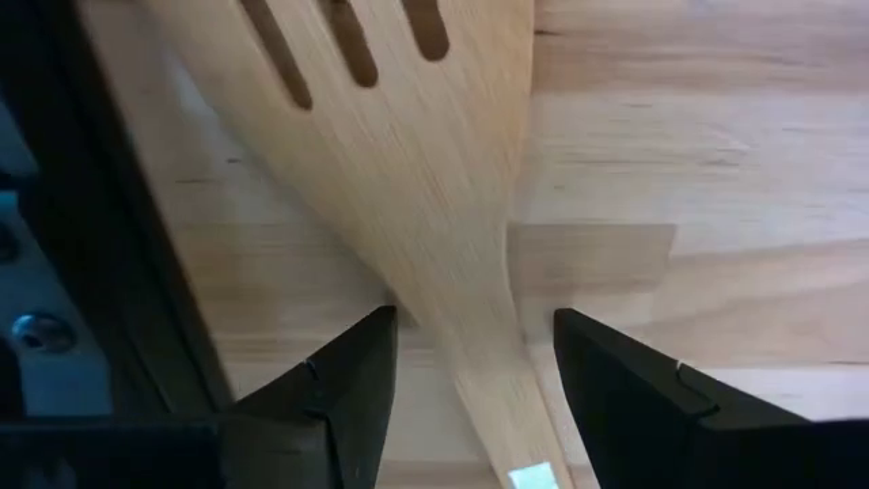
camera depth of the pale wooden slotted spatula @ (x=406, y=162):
3.1 inches
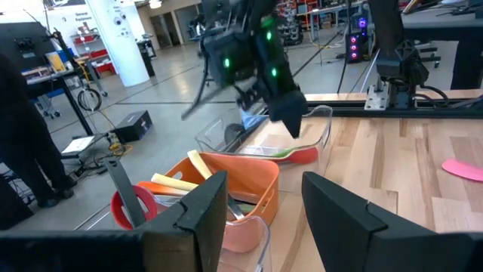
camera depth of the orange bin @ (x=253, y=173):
17.3 inches
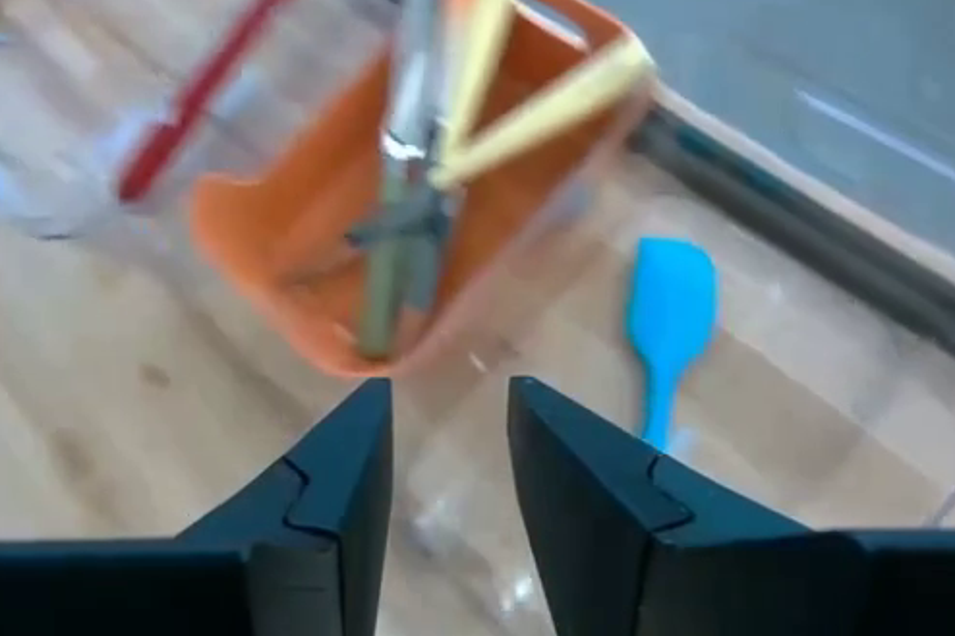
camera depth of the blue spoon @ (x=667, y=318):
12.1 inches
